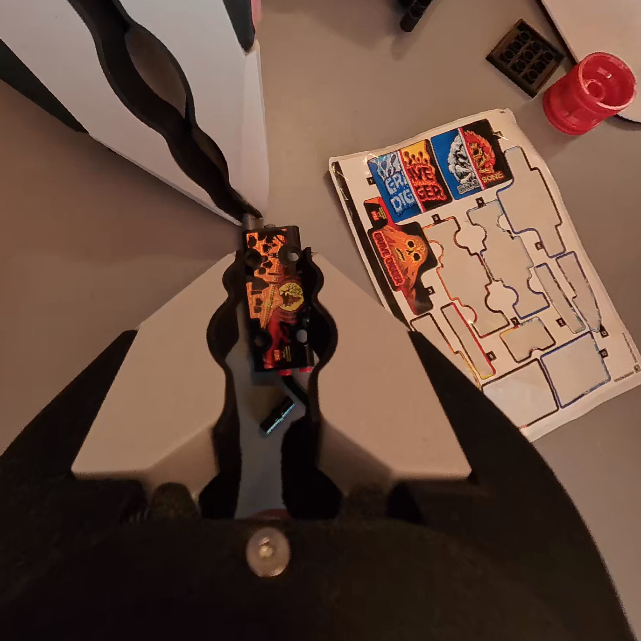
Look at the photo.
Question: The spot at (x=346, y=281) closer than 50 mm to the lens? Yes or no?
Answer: no

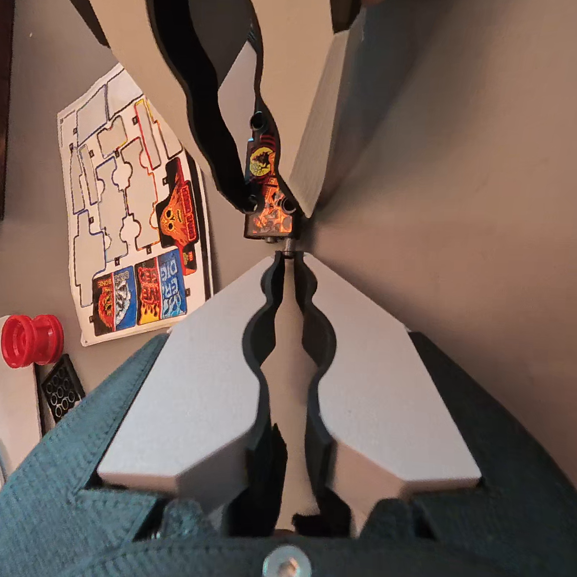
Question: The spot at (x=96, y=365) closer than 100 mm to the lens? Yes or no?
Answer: no

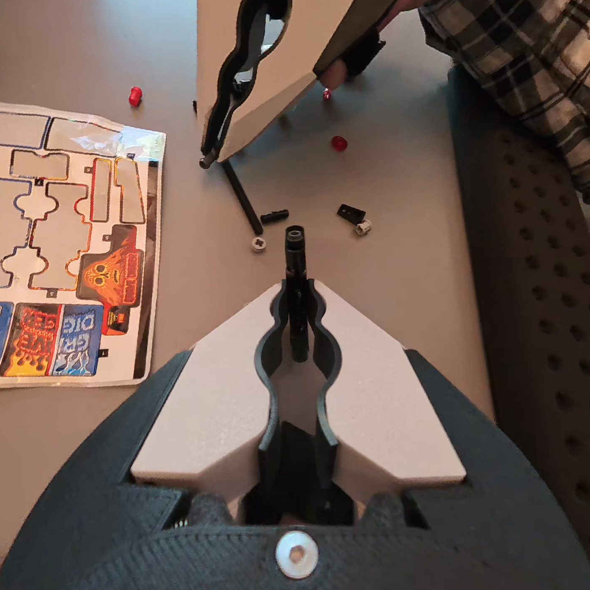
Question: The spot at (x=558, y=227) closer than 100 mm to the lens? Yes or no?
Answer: no

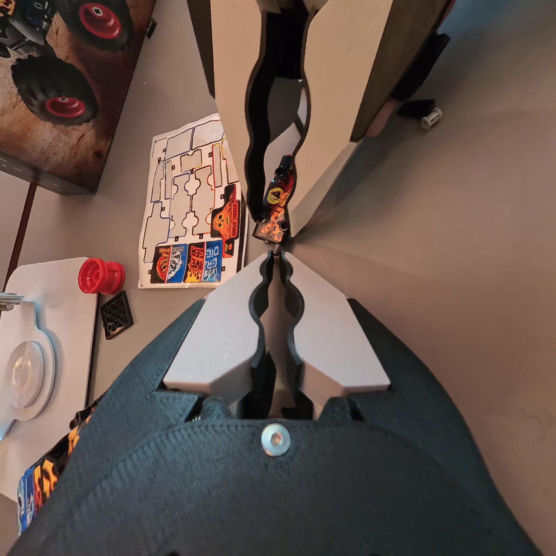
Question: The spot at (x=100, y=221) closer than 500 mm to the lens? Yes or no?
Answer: yes

